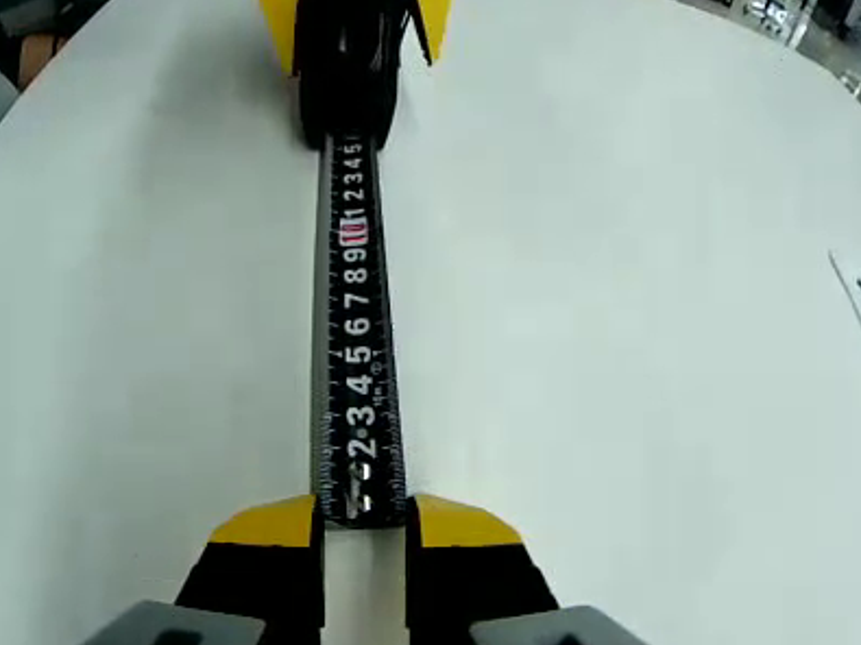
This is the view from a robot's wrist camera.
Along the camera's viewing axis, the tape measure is 0.119 metres out.
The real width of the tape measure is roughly 0.023 metres.
